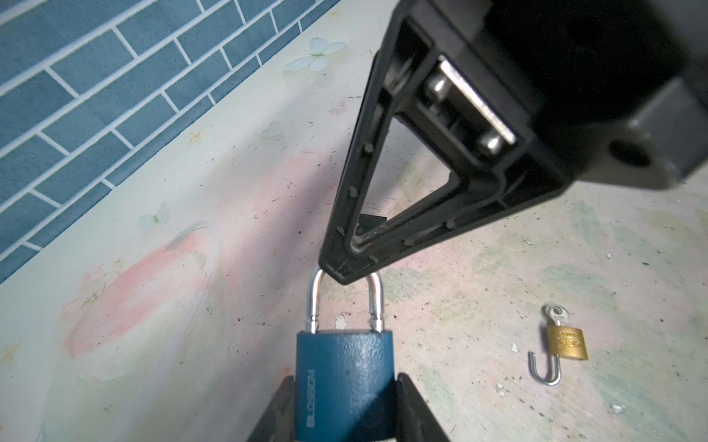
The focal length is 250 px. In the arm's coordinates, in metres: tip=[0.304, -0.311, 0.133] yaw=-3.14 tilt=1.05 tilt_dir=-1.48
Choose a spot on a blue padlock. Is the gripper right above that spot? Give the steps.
Blue padlock: pixel (344, 382)
Spot straight below the gripper: (342, 385)
Offset right in the picture ≈ 0.004 m
Offset up in the picture ≈ -0.001 m
Picture right, in the arm's axes = (cos(yaw), sin(yaw)) = (cos(-3.14), sin(-3.14)) = (-1.000, -0.002)
Picture up, in the arm's axes = (-sin(yaw), cos(yaw)) = (0.002, -1.000)
Move = offset right · picture right + offset up · picture up = 0.004 · (-1.000, -0.002) + (-0.001) · (0.002, -1.000) = (-0.004, 0.001) m
Goal = tip + move = (0.304, -0.311) + (-0.004, 0.001) = (0.300, -0.310) m
Distance to move = √((-0.004)² + 0.001²) = 0.004 m
Lined up (within 0.02 m)? 0.004 < 0.02, so yes
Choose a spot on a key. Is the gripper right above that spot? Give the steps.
Key: pixel (555, 313)
Spot straight below the gripper: (342, 385)
Offset right in the picture ≈ 0.152 m
Offset up in the picture ≈ 0.051 m
Picture right, in the arm's axes = (cos(yaw), sin(yaw)) = (cos(-3.14), sin(-3.14)) = (-1.000, -0.002)
Picture up, in the arm's axes = (-sin(yaw), cos(yaw)) = (0.002, -1.000)
Move = offset right · picture right + offset up · picture up = 0.152 · (-1.000, -0.002) + 0.051 · (0.002, -1.000) = (-0.152, -0.051) m
Goal = tip + move = (0.304, -0.311) + (-0.152, -0.051) = (0.152, -0.362) m
Distance to move = √((-0.152)² + (-0.051)²) = 0.160 m
Lined up (within 0.02 m)? 0.160 ≥ 0.02, so no
